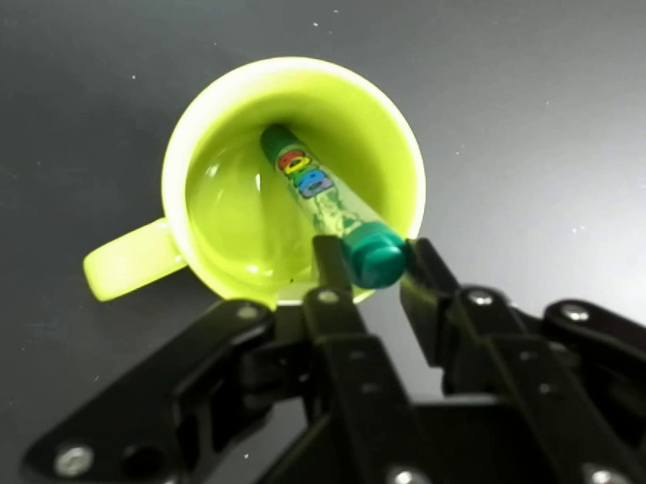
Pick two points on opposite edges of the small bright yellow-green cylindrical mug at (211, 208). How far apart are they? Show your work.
Actual size ≈ 11.7 cm
Endpoints: (86, 273), (400, 113)
Size in pixels = √((400 − 86)² + (273 − 113)²) = 352 px
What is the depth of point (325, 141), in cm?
23.6
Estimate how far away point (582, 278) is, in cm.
29.6
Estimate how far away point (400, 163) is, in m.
0.19
